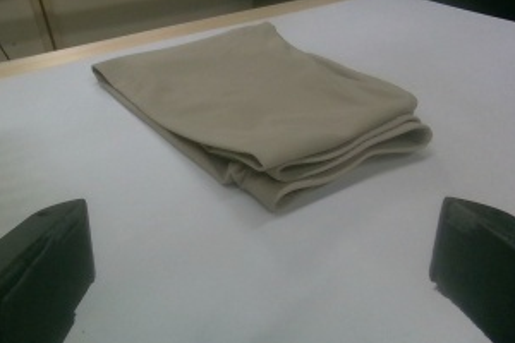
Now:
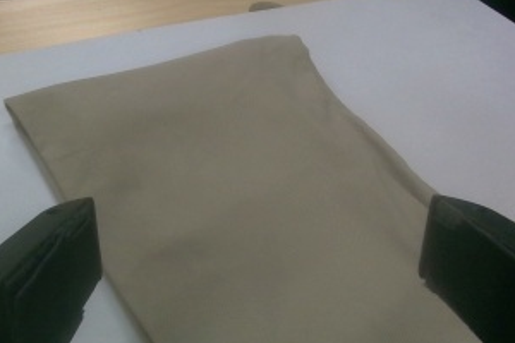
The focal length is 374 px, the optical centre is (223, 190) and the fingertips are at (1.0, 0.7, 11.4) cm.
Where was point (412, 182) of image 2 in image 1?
[348, 72]
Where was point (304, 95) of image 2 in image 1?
[275, 48]
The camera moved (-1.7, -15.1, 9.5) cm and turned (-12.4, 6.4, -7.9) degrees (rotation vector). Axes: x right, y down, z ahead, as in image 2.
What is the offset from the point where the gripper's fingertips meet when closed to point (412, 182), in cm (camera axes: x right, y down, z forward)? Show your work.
Match in image 1: (348, 72)
Lens distortion: small
Corrected for the turn = (348, 72) rotated by (12.4, -6.4, 7.9) degrees = (334, -1)
Parallax in y = -1 - 182 = -183 px
Pixels from centre = -1 - 190 = -191 px
Depth = (focal length * move down - pixels from centre * move ahead) / parallax = (374 * (-15.1) - (-191) * 9.5) / (-183) = (-5647.4 - (-1814.5)) / (-183) = -3832.9 / (-183) = 20.9 cm
Right of the camera = (x - centre x) * depth / focal length = (412 - 223) * 20.9 / 374 = 10.6 cm
Down from the camera = (y - centre y) * depth / focal length = (182 - 190) * 20.9 / 374 = -0.4 cm
Offset = (right, down, depth) - fingertips = (10.6, -0.4, 20.9) - (1.0, 0.7, 11.4) = (9.6, -1.1, 9.5) cm
Between the fingers? no
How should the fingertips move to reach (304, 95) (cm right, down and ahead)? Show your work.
Match in image 1: (275, 48)
Lens distortion: small
Corrected for the turn = (275, 48) rotated by (12.4, -6.4, 7.9) degrees = (263, -45)
Parallax in y = -45 - 95 = -140 px
Pixels from centre = -45 - 190 = -235 px
Depth = (focal length * move down - pixels from centre * move ahead) / parallax = (374 * (-15.1) - (-235) * 9.5) / (-140) = (-5647.4 - (-2232.5)) / (-140) = -3414.9 / (-140) = 24.4 cm
Right of the camera = (x - centre x) * depth / focal length = (304 - 223) * 24.4 / 374 = 5.3 cm
Down from the camera = (y - centre y) * depth / focal length = (95 - 190) * 24.4 / 374 = -6.2 cm
Offset = (right, down, depth) - fingertips = (5.3, -6.2, 24.4) - (1.0, 0.7, 11.4) = (4.3, -6.9, 13.0) cm
Between the fingers? no
